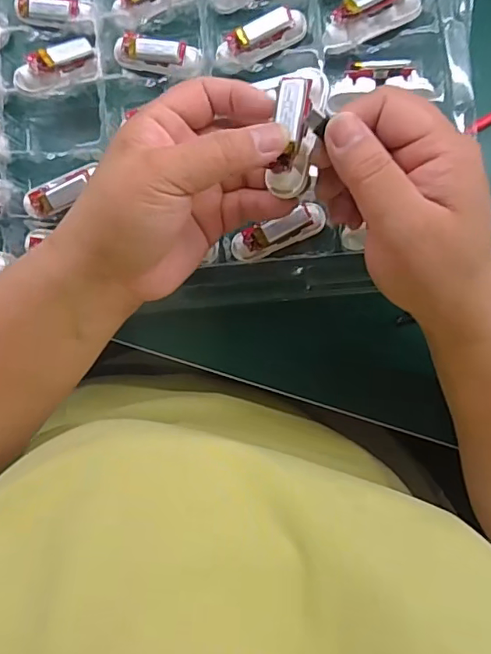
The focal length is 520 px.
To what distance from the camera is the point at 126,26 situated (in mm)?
344

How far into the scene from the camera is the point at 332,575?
222mm

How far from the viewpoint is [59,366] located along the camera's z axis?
28.2 centimetres

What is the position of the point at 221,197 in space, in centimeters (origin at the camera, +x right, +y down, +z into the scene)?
(-1.4, -7.4, 28.9)

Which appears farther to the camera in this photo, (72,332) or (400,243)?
(72,332)

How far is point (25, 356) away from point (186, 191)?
0.123 metres

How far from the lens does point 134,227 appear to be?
0.754 ft

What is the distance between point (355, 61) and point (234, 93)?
0.385 ft

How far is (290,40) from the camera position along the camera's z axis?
33.8 cm

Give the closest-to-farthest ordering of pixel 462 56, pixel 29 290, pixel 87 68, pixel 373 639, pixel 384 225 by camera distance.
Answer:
pixel 373 639 → pixel 384 225 → pixel 29 290 → pixel 462 56 → pixel 87 68

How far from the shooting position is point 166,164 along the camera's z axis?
0.223 meters

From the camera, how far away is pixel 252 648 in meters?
0.200

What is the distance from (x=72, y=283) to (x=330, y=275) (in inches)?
6.50

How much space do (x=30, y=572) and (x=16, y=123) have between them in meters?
0.295

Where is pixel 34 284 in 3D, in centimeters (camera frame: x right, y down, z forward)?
(-10.4, -2.1, 24.9)

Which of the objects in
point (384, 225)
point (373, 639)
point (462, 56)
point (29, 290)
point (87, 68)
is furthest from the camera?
point (87, 68)

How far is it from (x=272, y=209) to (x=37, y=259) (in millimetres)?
124

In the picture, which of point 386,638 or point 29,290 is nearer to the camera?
point 386,638

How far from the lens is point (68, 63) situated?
32.2cm

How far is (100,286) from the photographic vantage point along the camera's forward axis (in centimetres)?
25.4

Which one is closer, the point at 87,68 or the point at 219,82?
the point at 219,82

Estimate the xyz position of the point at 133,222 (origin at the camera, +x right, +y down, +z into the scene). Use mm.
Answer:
(-50, -47, 228)

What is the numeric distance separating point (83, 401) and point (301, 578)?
24.0 cm
